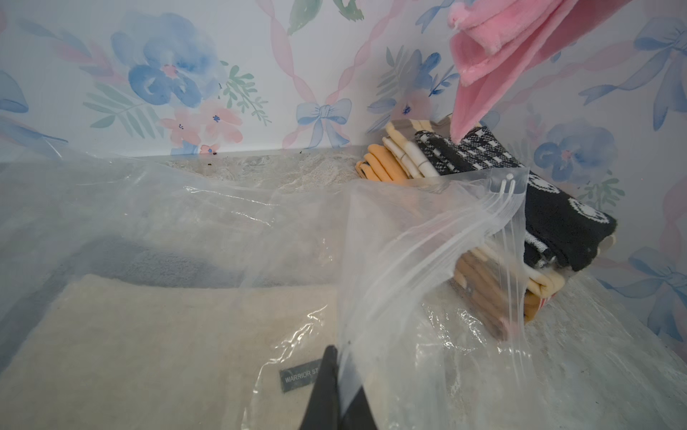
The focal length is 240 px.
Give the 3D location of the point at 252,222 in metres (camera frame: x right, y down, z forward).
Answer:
(-0.149, 0.006, 0.413)

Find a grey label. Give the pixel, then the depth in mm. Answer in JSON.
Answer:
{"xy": [300, 375], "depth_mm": 235}

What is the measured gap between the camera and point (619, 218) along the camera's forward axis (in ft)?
1.74

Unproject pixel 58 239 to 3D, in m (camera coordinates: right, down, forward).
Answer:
(-0.381, 0.026, 0.325)

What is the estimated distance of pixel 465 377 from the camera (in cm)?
33.2

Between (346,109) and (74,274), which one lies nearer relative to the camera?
(74,274)

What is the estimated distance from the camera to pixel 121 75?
1.272 ft

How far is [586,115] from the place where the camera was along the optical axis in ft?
1.82

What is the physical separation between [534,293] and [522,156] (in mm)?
492

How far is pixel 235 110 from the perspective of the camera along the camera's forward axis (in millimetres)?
492

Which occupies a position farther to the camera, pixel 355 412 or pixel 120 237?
pixel 120 237

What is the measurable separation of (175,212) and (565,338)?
688 mm

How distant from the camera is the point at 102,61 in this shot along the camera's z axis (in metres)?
0.37

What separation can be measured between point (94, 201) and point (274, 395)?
398 mm

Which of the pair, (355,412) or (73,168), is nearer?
(355,412)

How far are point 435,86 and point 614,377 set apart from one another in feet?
2.19

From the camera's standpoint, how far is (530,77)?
639 mm

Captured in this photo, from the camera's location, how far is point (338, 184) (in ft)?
1.75
